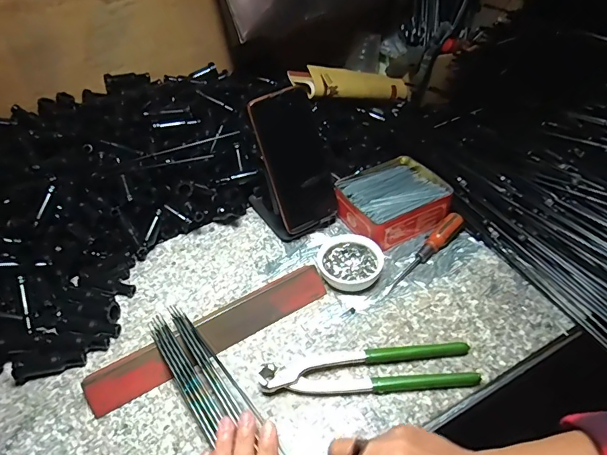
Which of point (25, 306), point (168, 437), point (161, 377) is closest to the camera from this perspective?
point (168, 437)

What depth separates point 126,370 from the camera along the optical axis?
0.40m

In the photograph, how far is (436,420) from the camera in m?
0.38

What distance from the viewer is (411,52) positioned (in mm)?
758

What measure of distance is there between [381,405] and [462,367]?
0.09 meters

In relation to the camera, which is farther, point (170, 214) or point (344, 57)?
point (344, 57)

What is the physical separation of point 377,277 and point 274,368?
0.16m

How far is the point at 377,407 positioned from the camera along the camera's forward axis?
38.7cm

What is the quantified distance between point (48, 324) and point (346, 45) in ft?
2.18

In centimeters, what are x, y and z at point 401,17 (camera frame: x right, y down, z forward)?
(16.7, -36.3, 74.7)

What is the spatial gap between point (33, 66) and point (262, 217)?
39.0cm

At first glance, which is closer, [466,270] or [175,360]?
[175,360]

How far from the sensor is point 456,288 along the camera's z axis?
0.48m

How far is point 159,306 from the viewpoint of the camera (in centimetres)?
48.3

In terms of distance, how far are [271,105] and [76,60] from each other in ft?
1.09

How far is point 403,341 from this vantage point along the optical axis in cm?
43.6

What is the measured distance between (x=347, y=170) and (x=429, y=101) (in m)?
0.21

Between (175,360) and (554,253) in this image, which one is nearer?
(175,360)

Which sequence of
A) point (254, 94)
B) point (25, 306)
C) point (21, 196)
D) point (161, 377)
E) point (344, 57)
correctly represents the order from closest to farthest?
point (161, 377), point (25, 306), point (21, 196), point (254, 94), point (344, 57)

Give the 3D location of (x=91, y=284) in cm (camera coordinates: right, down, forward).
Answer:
(-25.3, 6.8, 49.4)

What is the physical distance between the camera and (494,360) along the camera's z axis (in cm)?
41.9

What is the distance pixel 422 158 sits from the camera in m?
0.62

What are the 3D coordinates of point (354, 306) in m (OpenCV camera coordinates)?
(0.056, 0.086, 0.471)
